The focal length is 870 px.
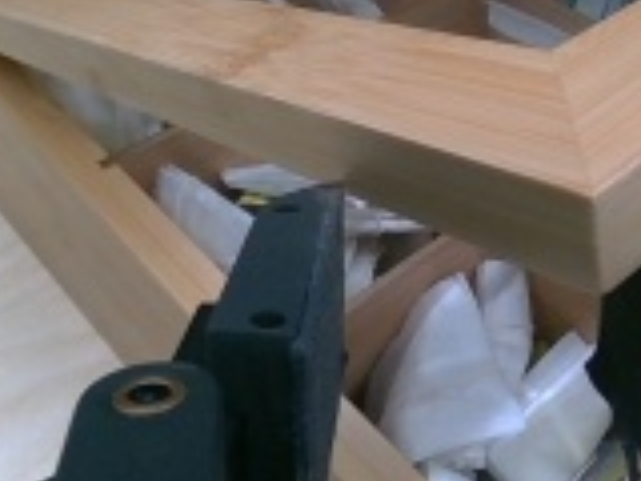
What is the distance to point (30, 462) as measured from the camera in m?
0.24

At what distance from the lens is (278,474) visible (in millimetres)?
77

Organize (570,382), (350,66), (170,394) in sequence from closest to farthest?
(170,394) < (350,66) < (570,382)

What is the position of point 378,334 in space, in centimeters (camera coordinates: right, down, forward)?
(1.4, 2.1, 19.8)

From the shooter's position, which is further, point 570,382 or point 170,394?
point 570,382

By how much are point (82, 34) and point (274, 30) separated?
0.06 m

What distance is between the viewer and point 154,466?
0.06 m

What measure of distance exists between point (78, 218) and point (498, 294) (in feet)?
0.34

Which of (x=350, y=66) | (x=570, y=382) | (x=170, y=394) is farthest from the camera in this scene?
(x=570, y=382)

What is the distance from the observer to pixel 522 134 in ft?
0.27

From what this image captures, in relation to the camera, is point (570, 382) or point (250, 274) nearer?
point (250, 274)

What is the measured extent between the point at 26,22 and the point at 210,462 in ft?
0.49

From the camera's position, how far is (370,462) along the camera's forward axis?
0.535 ft

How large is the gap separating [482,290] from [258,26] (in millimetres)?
92

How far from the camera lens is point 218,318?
7.8cm

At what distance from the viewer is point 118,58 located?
15.8 centimetres

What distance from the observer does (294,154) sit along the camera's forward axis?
112 millimetres

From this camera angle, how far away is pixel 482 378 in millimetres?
182

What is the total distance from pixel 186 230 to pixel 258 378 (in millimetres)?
136

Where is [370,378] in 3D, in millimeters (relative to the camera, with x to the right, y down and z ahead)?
(12, 32, 204)

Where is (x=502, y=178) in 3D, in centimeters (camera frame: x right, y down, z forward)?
(1.7, -0.6, 7.8)

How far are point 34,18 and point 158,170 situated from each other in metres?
0.05
